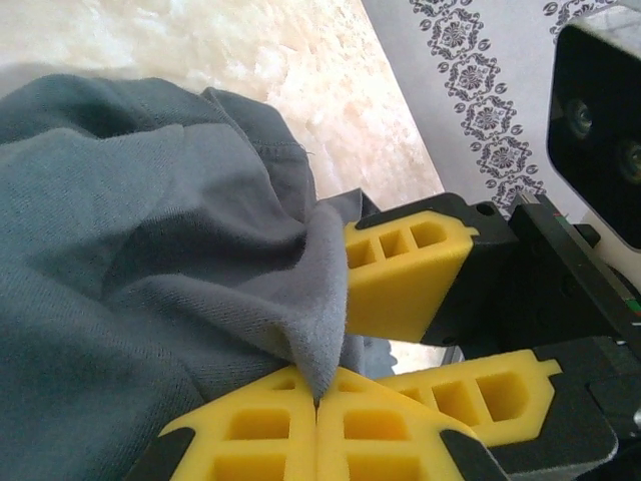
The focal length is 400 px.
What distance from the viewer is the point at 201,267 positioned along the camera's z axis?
4.92 inches

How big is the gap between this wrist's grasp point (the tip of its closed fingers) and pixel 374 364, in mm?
184

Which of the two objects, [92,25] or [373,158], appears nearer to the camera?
[92,25]

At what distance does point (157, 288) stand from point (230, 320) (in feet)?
0.077

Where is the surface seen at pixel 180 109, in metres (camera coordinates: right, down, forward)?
(-0.054, -0.054, 0.159)

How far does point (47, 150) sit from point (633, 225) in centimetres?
14.5

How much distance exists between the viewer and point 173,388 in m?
0.088

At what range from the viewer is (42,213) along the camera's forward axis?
0.295 ft

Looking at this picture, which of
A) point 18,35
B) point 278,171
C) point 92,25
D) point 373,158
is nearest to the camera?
point 18,35

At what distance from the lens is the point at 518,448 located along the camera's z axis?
0.081 m

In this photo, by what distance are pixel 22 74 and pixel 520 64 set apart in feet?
1.733

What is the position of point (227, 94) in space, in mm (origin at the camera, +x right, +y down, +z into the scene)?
(-43, -75, 198)

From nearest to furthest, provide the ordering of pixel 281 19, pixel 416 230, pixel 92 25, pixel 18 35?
pixel 416 230 < pixel 18 35 < pixel 92 25 < pixel 281 19

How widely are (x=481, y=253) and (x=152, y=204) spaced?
100mm

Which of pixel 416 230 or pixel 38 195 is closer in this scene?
pixel 38 195

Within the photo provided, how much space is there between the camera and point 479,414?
8.7 centimetres

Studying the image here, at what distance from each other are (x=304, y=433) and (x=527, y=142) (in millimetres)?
567

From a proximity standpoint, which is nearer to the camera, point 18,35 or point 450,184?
point 18,35

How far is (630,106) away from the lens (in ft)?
0.274

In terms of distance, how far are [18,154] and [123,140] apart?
1.02 inches

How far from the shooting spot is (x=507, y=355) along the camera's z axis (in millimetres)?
95

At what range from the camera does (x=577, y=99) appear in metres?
0.099

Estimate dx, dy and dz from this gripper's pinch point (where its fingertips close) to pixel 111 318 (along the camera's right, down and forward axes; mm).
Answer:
(-50, -16, 1)

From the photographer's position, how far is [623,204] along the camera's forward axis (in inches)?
3.83

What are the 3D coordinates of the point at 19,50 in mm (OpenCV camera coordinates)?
(-118, -78, 157)

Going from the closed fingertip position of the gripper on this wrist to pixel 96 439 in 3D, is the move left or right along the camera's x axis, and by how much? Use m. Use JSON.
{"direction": "left", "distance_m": 0.046}

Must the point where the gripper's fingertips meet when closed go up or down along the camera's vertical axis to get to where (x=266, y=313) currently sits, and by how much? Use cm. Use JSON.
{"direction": "up", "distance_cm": 2.0}
